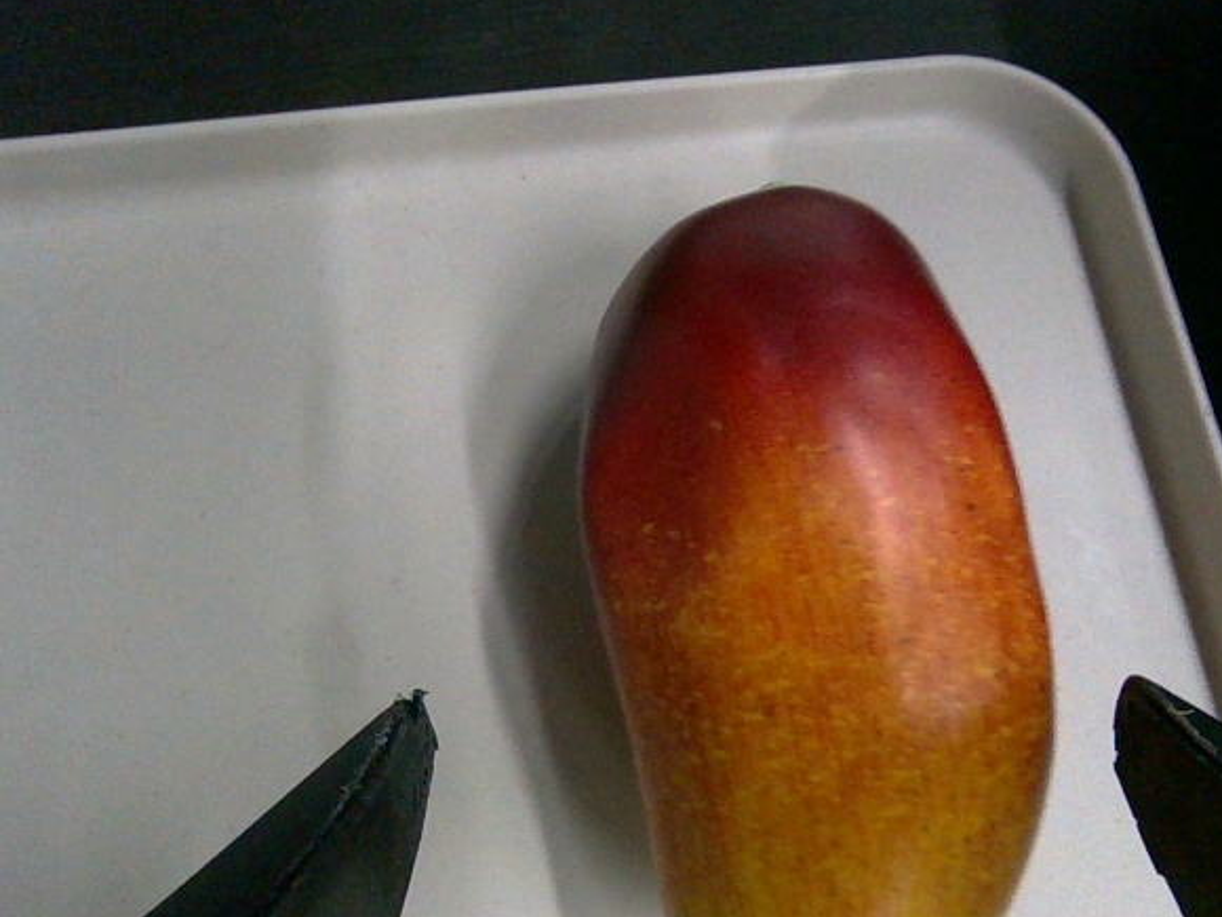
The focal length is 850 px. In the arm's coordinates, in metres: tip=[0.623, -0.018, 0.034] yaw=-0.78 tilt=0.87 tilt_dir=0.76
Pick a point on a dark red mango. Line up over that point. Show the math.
Dark red mango: at (822, 603)
Spot straight below the gripper: (770, 709)
Offset right in the picture: about 0.004 m
Offset up in the picture: about 0.010 m
Picture right, in the arm's axes = (cos(yaw), sin(yaw)) = (cos(-0.78), sin(-0.78)) = (0.711, -0.703)
Picture up, in the arm's axes = (-sin(yaw), cos(yaw)) = (0.703, 0.711)
Move = offset right * picture right + offset up * picture up = 0.004 * (0.711, -0.703) + 0.010 * (0.703, 0.711) = (0.010, 0.004) m
Target = tip + move = (0.623, -0.018) + (0.010, 0.004) = (0.633, -0.014) m
Length of the move = sqrt(0.010^2 + 0.004^2) = 0.011 m
Lined up already (within 0.02 m)? 0.011 < 0.02, so yes
